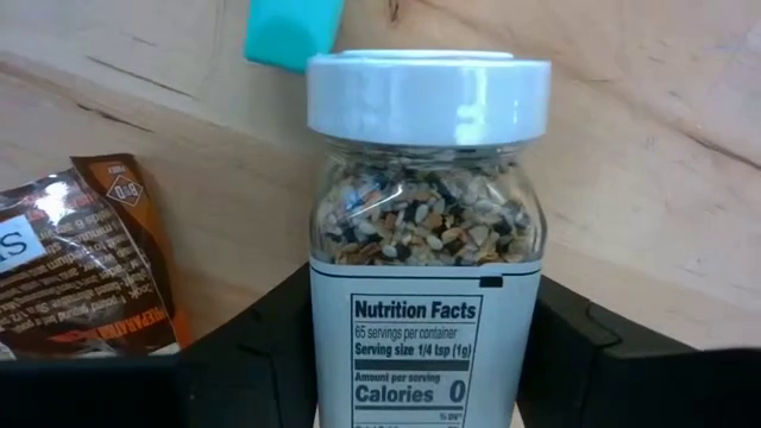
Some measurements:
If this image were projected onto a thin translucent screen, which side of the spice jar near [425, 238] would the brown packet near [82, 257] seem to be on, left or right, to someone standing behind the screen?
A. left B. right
B
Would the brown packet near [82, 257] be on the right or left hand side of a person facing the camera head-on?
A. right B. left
A
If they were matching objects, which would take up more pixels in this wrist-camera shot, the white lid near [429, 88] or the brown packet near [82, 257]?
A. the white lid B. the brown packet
A
